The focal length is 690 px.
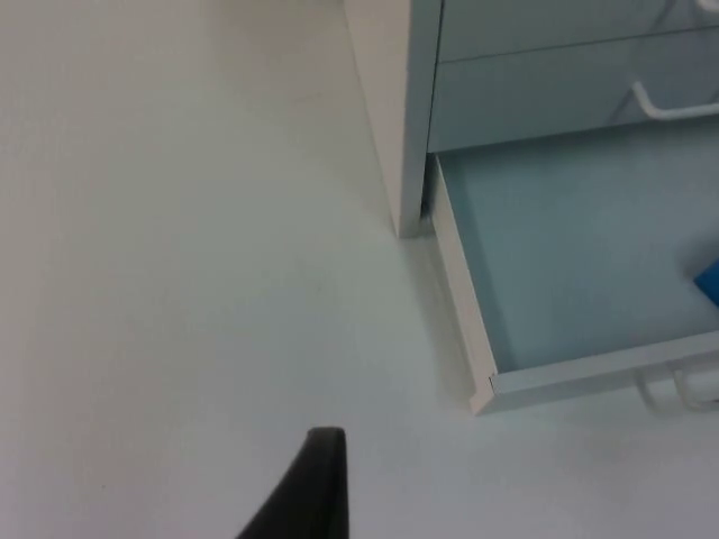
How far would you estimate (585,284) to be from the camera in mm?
491

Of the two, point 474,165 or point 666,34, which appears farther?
point 474,165

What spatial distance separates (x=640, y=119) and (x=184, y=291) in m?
0.332

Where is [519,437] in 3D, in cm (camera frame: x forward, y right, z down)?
(44.8, 10.1, 10.1)

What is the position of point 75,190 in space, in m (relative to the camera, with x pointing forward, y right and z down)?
(0.545, -0.226, -0.072)

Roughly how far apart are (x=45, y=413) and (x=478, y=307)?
29.1cm

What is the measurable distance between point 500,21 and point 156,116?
335 mm

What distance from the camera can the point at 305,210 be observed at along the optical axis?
53.5 centimetres

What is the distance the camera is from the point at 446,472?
43.8cm

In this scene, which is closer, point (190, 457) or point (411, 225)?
point (190, 457)

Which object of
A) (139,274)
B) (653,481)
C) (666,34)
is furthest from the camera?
(139,274)

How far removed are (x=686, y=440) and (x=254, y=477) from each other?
0.278 metres

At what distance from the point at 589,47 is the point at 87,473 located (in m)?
0.393

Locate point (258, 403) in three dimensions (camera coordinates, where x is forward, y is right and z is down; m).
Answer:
(0.461, -0.070, 0.081)

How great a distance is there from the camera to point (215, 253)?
51.7 centimetres

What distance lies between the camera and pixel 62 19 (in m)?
0.638

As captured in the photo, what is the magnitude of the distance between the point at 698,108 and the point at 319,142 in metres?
0.283

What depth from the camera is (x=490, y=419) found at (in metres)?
0.454

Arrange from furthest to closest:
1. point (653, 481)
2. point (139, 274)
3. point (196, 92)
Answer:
point (196, 92), point (139, 274), point (653, 481)

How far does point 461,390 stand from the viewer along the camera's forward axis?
18.26 inches

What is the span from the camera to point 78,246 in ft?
1.707

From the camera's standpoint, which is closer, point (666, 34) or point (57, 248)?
point (666, 34)

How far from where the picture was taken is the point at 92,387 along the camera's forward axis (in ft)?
1.532
